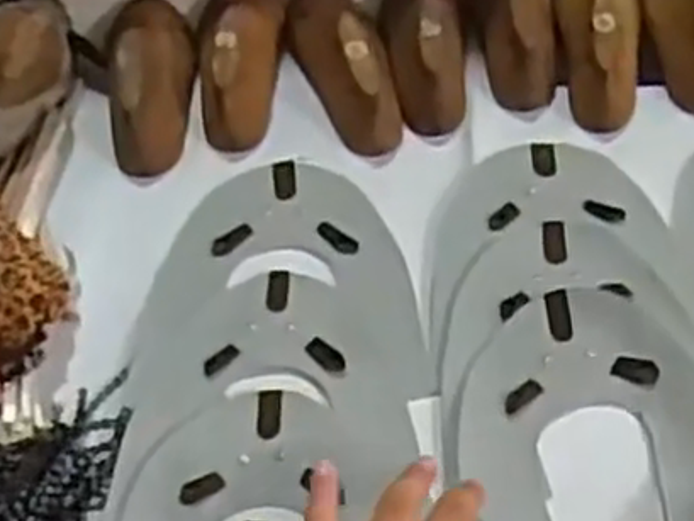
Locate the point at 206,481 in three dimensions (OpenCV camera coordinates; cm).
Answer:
(-6.8, 10.7, 55.5)

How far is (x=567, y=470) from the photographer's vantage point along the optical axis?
1.804 ft

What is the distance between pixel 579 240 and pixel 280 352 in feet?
0.577

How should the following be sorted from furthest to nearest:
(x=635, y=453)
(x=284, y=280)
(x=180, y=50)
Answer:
(x=180, y=50)
(x=284, y=280)
(x=635, y=453)

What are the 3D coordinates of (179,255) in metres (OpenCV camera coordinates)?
(-0.092, -0.002, 0.644)

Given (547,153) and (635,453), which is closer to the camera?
(635,453)

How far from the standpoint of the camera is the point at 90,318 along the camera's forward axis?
2.045 feet

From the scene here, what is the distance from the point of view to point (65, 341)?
0.614 metres

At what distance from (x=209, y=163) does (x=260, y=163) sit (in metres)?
0.030

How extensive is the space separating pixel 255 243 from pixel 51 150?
139 millimetres

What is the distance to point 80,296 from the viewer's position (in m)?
0.633

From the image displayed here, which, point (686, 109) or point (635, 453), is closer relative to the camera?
point (635, 453)

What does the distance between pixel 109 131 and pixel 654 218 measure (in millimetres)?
323

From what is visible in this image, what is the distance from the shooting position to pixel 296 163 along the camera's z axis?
680 millimetres

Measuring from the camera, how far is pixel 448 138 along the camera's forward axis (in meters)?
0.685

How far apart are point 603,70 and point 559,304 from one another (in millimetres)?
150

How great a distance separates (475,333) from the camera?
597 millimetres

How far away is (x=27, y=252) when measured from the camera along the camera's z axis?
590mm

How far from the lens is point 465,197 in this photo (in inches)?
25.75

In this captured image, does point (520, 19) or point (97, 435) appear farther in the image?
point (520, 19)

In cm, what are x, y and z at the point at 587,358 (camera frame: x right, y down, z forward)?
(12.3, 5.0, 57.8)

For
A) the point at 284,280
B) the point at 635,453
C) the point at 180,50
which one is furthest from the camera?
the point at 180,50

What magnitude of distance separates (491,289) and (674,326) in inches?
3.88
